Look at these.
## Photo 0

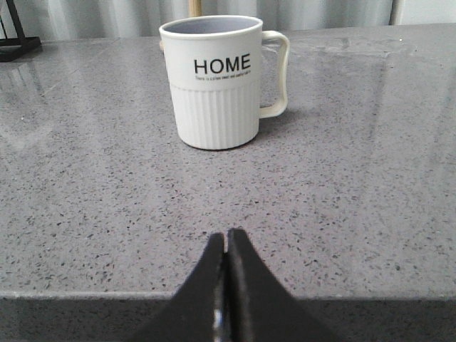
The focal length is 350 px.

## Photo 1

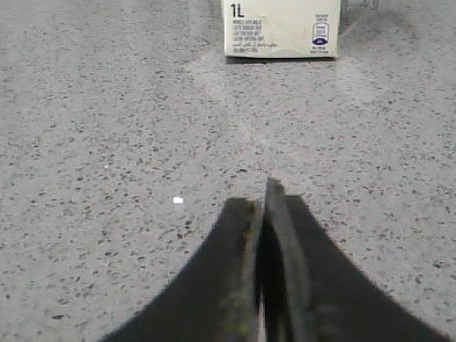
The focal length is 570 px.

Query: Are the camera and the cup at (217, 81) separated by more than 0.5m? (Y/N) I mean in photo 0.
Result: N.
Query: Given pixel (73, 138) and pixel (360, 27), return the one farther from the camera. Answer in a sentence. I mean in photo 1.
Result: For pixel (73, 138) versus pixel (360, 27), the deeper object is pixel (360, 27).
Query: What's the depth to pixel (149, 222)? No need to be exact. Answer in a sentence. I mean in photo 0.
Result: Seen from the camera, pixel (149, 222) lies at a depth of 0.23m.
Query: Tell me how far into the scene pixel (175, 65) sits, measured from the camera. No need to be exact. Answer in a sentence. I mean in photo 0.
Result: The estimated depth of pixel (175, 65) from the camera is 0.27m.
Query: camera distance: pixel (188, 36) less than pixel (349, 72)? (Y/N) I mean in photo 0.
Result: Y.
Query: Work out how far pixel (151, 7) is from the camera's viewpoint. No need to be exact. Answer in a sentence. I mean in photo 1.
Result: Pixel (151, 7) appears at a camera distance of 0.46m.
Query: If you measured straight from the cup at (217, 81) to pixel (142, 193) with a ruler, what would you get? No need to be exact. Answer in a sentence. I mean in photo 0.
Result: The real-world distance between the cup at (217, 81) and pixel (142, 193) is approximately 0.10m.
